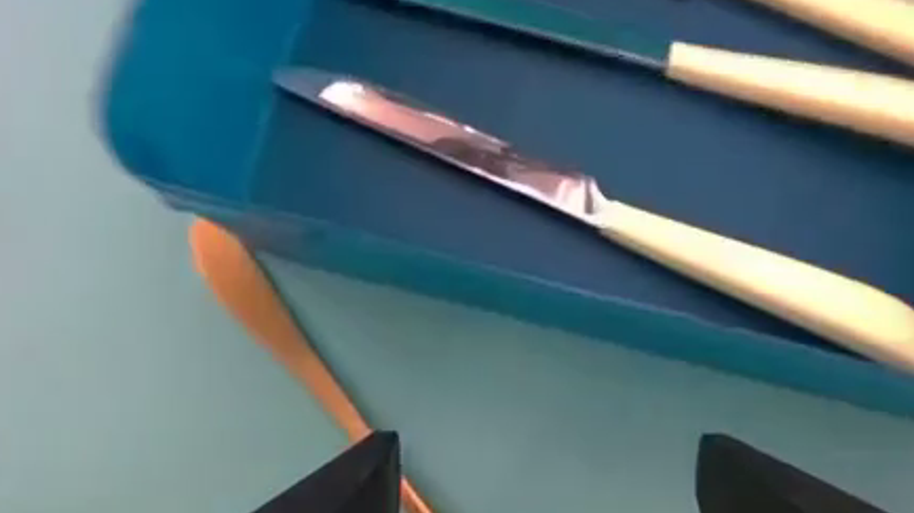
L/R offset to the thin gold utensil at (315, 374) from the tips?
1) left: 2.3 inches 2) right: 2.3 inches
1
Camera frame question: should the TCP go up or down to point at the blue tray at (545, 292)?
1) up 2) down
1
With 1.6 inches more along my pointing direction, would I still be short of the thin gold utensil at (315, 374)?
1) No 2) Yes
2
